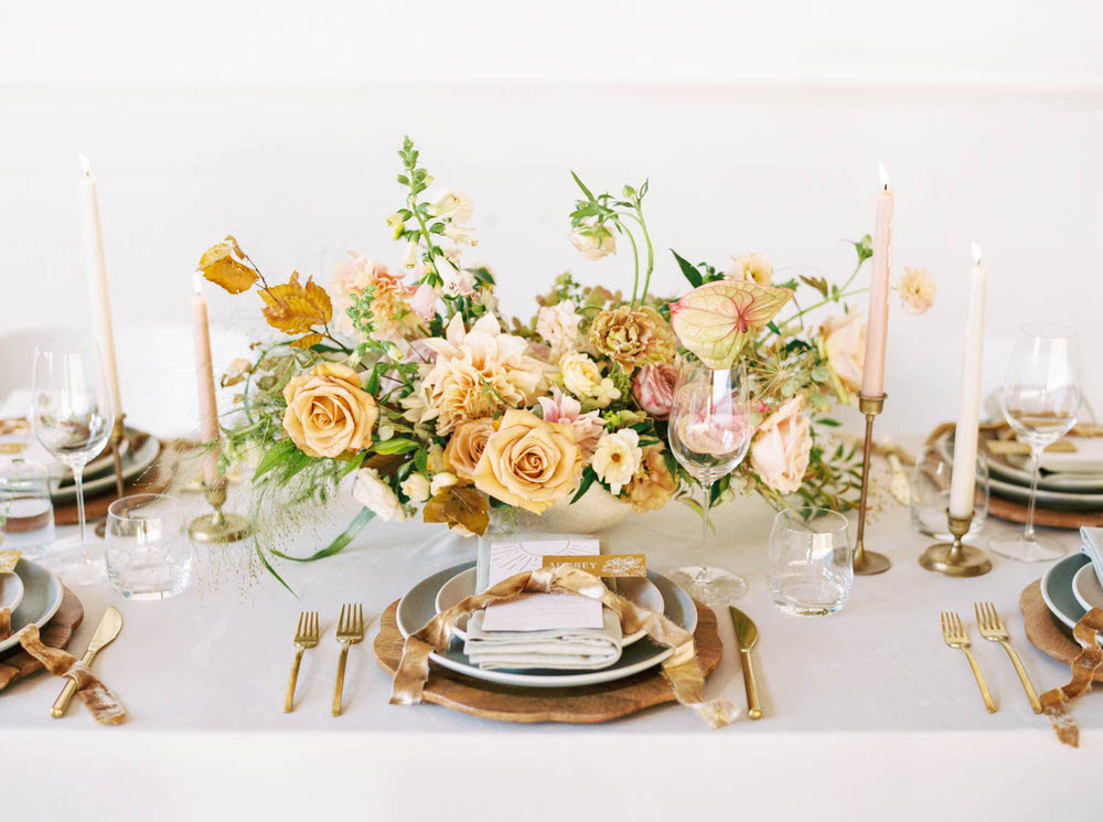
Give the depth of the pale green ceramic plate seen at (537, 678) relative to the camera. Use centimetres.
140.2

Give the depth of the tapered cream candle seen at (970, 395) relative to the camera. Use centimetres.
163.5

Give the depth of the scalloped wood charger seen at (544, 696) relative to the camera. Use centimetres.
140.5

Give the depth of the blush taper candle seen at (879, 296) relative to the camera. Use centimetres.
163.4

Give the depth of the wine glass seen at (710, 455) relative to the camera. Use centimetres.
157.5

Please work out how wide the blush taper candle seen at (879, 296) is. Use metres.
0.018

